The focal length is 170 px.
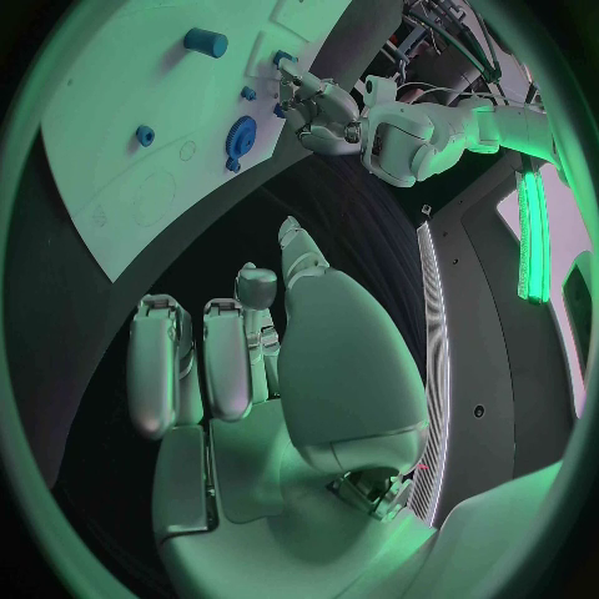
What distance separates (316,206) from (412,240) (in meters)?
2.01

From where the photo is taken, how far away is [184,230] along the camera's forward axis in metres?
0.25

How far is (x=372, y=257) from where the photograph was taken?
1.08 metres

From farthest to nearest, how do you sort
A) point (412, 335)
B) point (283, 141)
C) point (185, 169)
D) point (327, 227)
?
point (412, 335), point (327, 227), point (283, 141), point (185, 169)

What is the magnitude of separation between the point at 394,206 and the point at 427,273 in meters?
0.94

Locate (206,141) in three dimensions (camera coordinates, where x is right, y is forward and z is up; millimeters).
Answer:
(-114, 163, 163)

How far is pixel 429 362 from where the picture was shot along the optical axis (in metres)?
1.17

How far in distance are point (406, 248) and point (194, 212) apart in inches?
82.33

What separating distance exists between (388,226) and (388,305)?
927mm

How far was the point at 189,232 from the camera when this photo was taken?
10.64 inches

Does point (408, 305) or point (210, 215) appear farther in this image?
point (408, 305)

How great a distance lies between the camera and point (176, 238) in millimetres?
245

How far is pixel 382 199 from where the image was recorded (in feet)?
5.95

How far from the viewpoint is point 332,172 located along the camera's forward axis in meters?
1.22

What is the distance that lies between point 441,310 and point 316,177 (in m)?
1.60

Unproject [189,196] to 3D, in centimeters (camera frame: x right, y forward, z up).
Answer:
(-15.7, 20.3, 12.2)

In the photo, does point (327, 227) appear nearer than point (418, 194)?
Yes

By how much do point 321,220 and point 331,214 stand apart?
0.452 feet

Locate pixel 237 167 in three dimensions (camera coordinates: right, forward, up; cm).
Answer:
(-9.6, 24.1, 17.7)

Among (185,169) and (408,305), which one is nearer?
(185,169)

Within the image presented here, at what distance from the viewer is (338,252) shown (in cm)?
87.0

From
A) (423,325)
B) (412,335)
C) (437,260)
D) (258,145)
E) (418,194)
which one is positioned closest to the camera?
(258,145)

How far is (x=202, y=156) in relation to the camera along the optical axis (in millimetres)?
176
